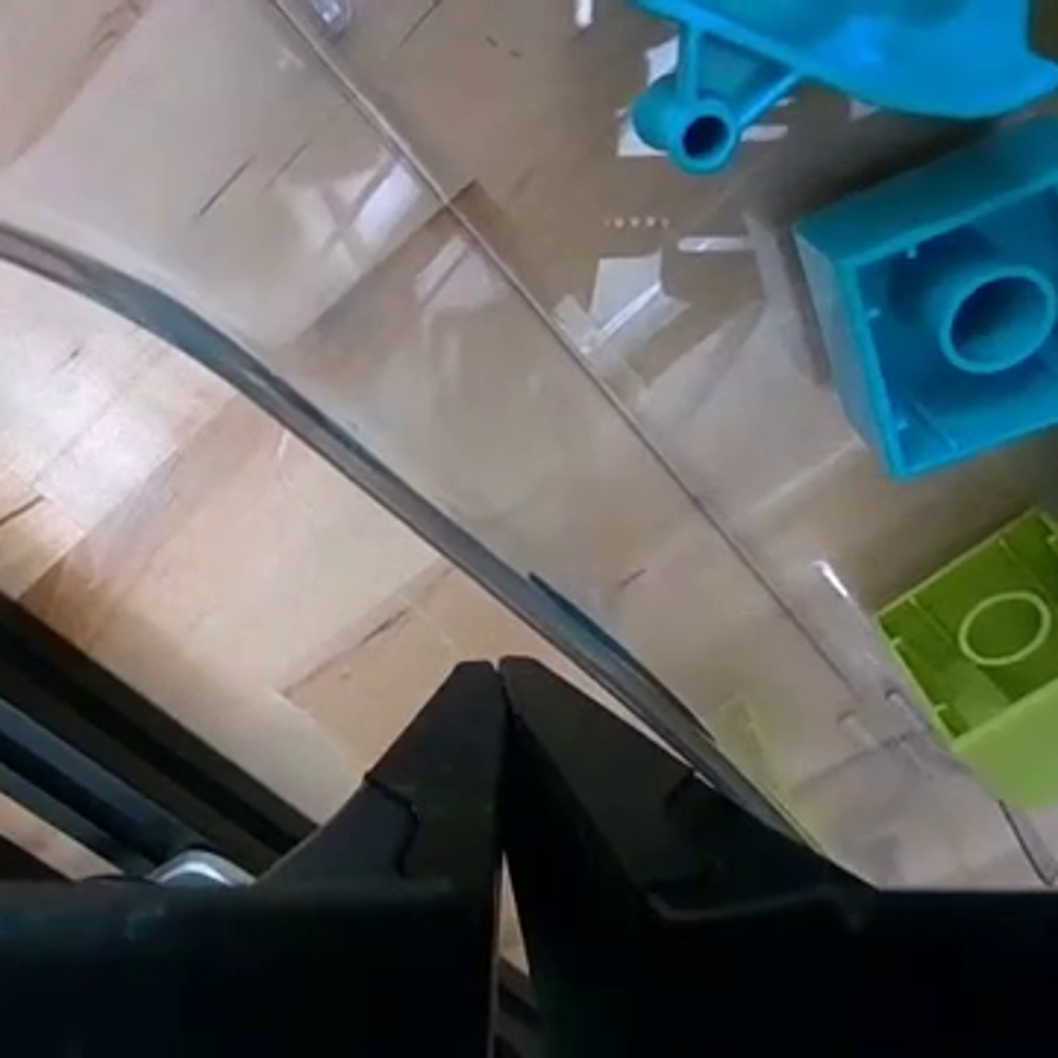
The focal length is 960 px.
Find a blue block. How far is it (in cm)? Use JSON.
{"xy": [977, 265], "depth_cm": 11.5}
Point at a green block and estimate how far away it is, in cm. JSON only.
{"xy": [1047, 662], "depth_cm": 14.1}
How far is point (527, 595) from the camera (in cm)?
16.2
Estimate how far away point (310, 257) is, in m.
0.133
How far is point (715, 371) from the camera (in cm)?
14.1
